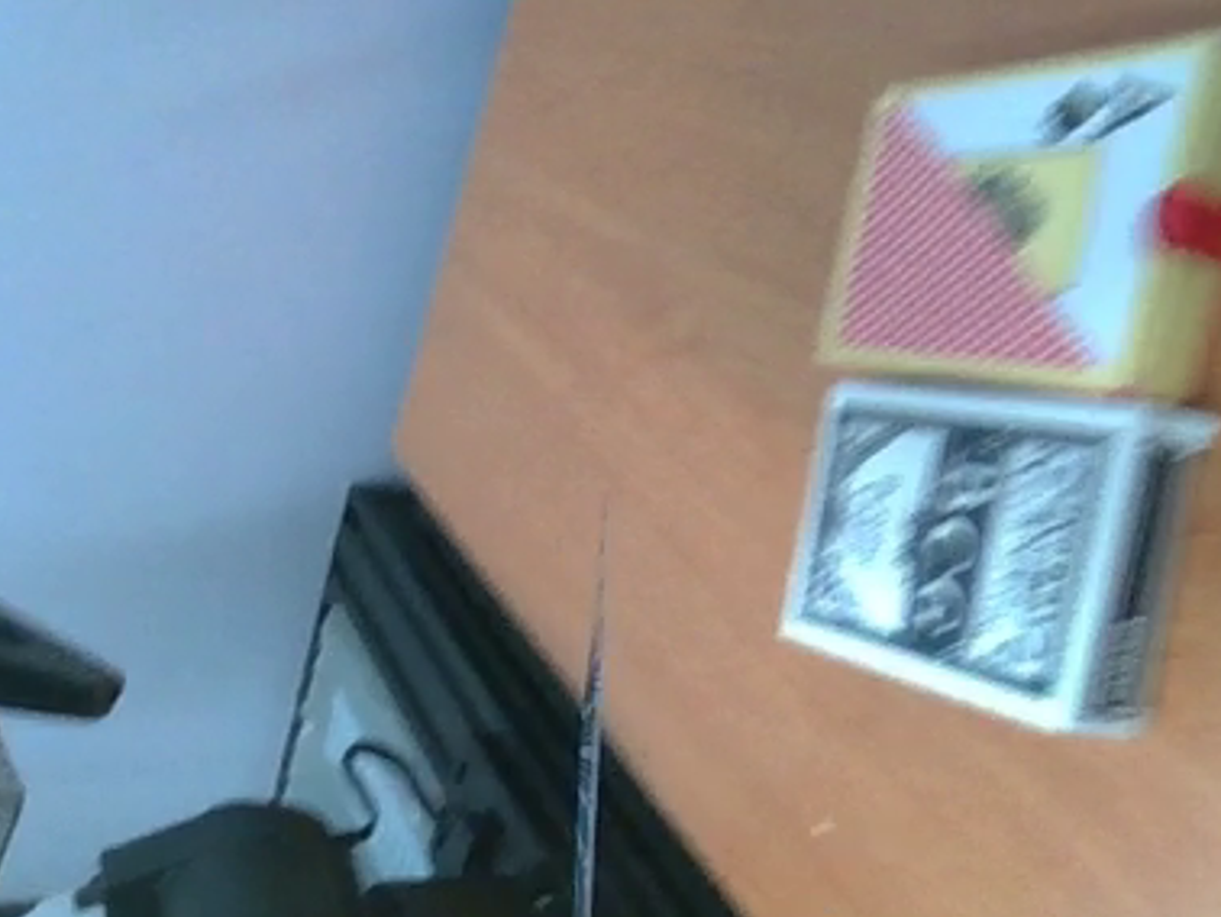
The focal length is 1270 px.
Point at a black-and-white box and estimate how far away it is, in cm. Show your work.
Location: (1002, 556)
Endpoints: (960, 702), (1023, 399)
Apparent size = √((1023 − 960)² + (702 − 399)²) = 309 px
Real size ≈ 6.4 cm
Depth = focal length × real size / apparent size = 1270 × 6.4 / 309 = 26.3 cm
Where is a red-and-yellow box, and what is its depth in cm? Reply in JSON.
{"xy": [1035, 205], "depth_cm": 25.8}
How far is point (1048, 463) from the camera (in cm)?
25.2
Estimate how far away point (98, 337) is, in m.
0.573
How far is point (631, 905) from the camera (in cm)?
42.0
